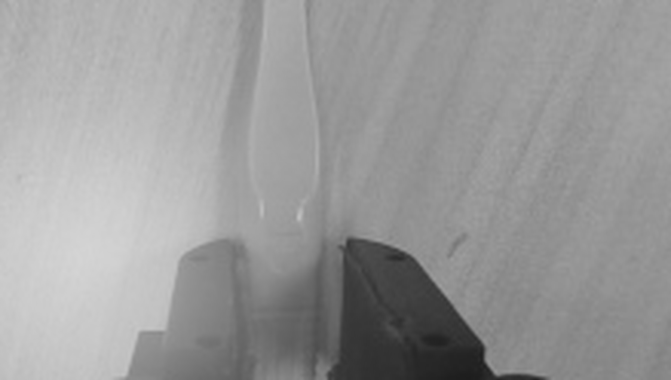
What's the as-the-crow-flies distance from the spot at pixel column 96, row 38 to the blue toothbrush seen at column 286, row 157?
around 3.3 cm
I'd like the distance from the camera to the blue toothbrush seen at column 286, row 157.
around 10.2 cm
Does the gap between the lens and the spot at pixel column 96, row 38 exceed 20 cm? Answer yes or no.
no
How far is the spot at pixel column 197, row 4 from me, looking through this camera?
around 9.9 cm
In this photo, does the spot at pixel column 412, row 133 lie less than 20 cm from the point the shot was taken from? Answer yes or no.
yes
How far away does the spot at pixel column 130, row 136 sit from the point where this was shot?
around 10.0 cm
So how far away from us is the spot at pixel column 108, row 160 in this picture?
around 9.9 cm
